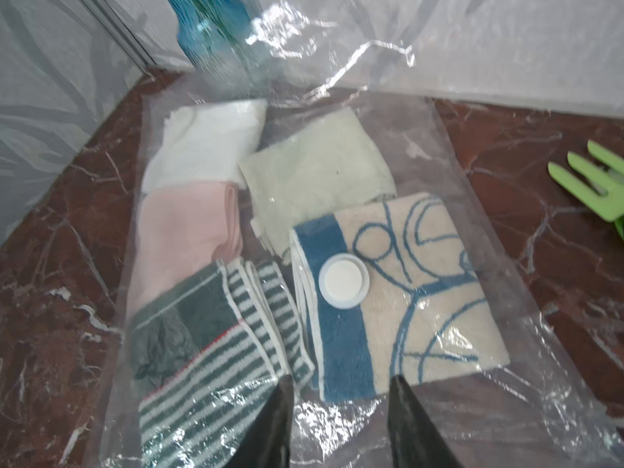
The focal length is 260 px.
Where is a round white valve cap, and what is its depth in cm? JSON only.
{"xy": [343, 282], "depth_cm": 28.9}
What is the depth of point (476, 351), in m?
0.249
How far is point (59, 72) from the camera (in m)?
0.539
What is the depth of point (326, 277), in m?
0.294
